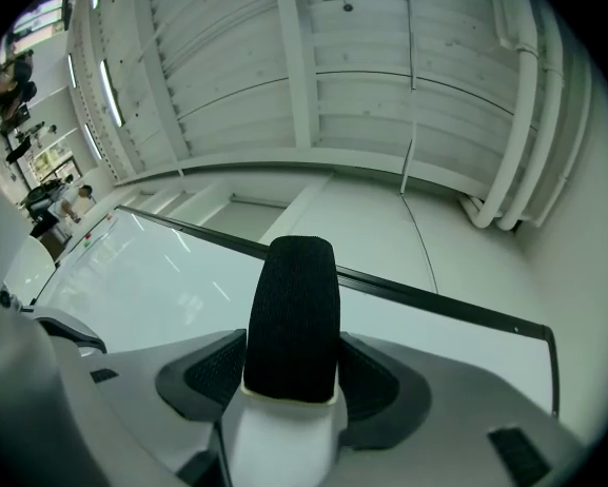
[request] What distance is point [212, 320] from the camera at? Measure in mm. Format: JSON
[reply] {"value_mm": 121}
[request] Estimate how far from the lens point [157, 196] is. Measure in mm. Format: JSON
[reply] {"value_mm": 1338}
[request] does the camera sit more than 180 mm from point [350, 344]
Format: JSON
[reply] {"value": false}
[request] please estimate depth for point [302, 115]
Measure in mm. Format: JSON
[reply] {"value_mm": 835}
[request] Point [235, 116] vs point [160, 334]: how much deeper into the scene is the first? Measure in mm. Format: JSON
[reply] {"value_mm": 996}
[request] Could you estimate how far point [272, 356] is from the camera? Measure in mm. Format: JSON
[reply] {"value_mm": 79}
[request] How far is point [212, 320] away from point [235, 116]? Measure in mm. Format: JSON
[reply] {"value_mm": 1614}
